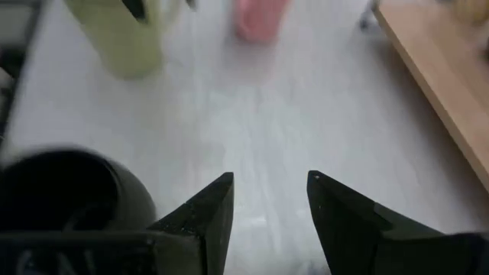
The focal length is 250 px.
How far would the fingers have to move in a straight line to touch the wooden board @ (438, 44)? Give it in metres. 0.403 m, roughly.
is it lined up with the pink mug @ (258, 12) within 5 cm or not nope
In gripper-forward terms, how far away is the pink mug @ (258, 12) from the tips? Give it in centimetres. That'd be 26.8 cm.
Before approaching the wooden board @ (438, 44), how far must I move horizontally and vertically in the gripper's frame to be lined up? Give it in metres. Move the gripper 0.273 m right and 0.060 m up.
